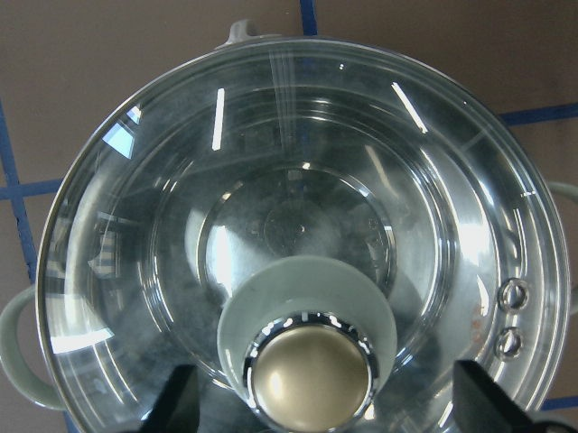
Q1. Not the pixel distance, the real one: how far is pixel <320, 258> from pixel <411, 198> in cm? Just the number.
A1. 12.8

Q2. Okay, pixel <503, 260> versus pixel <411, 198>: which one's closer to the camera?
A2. pixel <503, 260>

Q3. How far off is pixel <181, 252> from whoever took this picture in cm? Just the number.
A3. 27.1

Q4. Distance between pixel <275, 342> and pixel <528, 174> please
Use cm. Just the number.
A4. 13.0

